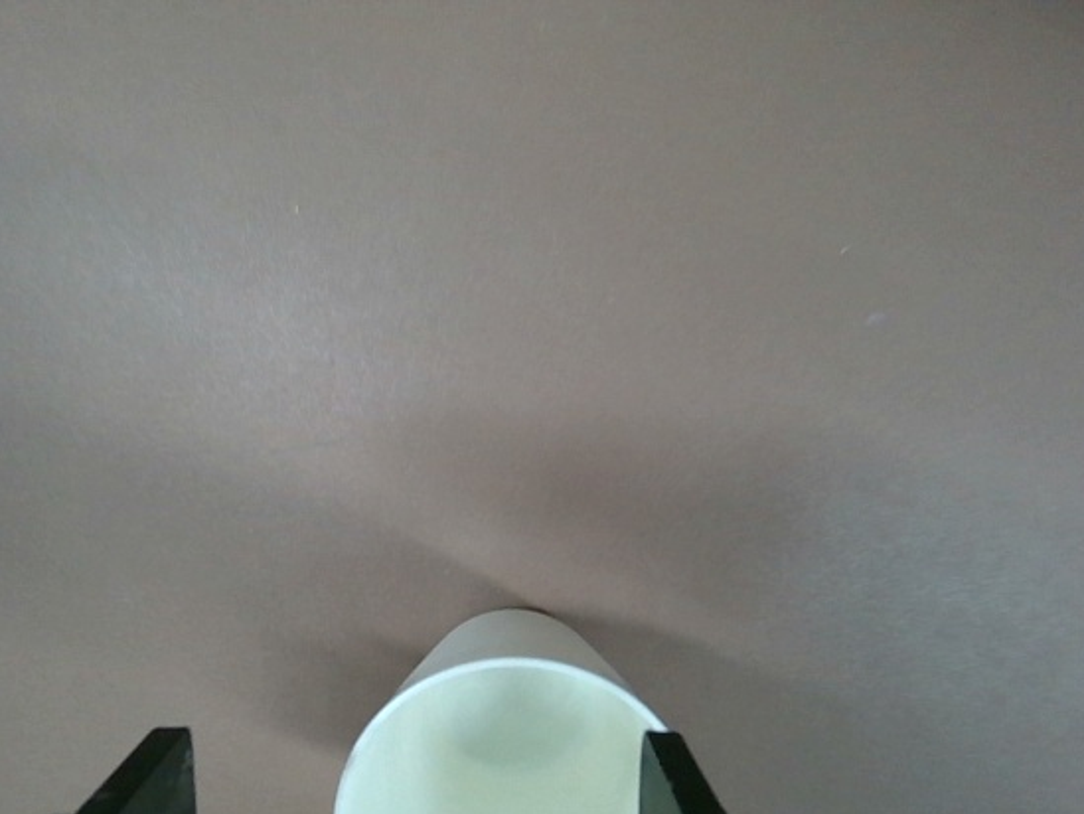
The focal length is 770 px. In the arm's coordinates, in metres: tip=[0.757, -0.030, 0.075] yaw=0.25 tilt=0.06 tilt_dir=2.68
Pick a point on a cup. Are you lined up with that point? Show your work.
Cup: at (543, 769)
Where the gripper would land: (442, 667)
Offset right in the image ≈ 0.031 m
Offset up in the image ≈ -0.031 m
Image right, in the arm's axes = (cos(yaw), sin(yaw)) = (cos(0.25), sin(0.25)) = (0.969, 0.247)
Image up, in the arm's axes = (-sin(yaw), cos(yaw)) = (-0.247, 0.969)
Move = offset right * image right + offset up * image up = 0.031 * (0.969, 0.247) + (-0.031) * (-0.247, 0.969) = (0.038, -0.022) m
Goal = tip + move = (0.757, -0.030) + (0.038, -0.022) = (0.795, -0.052) m
Length of the move = sqrt(0.038^2 + (-0.022)^2) = 0.044 m
Lined up (within 0.02 m)? 0.044 >= 0.02, so no
